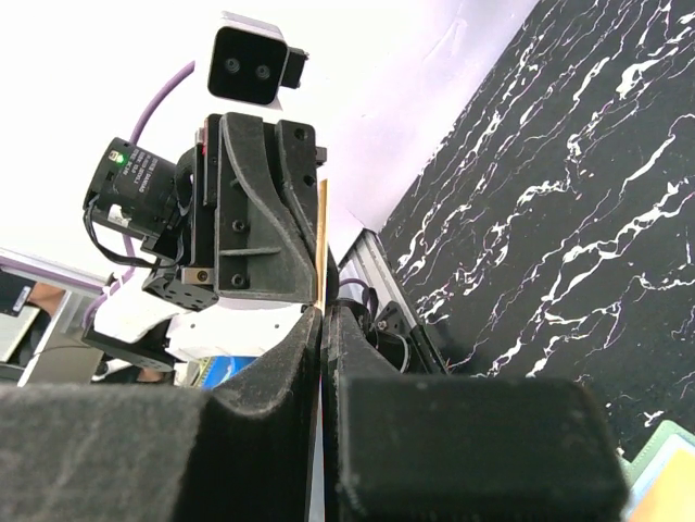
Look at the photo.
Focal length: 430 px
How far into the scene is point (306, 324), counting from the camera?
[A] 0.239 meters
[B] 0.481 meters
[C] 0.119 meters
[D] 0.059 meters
C
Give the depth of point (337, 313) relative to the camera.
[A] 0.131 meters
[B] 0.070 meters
A
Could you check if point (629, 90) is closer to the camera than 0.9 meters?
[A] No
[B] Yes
B
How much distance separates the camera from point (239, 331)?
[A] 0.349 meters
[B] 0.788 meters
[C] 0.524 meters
C
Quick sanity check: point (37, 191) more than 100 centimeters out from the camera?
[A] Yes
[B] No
B
